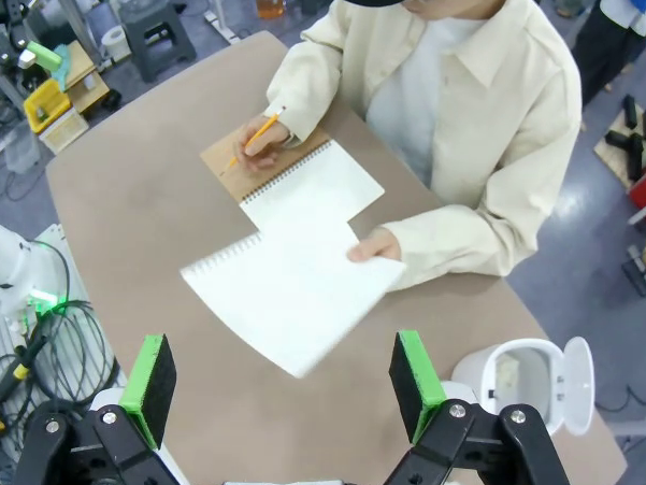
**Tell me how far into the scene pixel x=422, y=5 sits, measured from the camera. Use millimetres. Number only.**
353

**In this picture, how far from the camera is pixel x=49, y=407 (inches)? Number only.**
24.4

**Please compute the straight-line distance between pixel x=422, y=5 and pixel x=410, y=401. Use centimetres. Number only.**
39.1

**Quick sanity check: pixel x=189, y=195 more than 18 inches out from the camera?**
Yep

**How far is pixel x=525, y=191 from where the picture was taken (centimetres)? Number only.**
50.7

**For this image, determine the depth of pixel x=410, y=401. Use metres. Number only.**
0.118

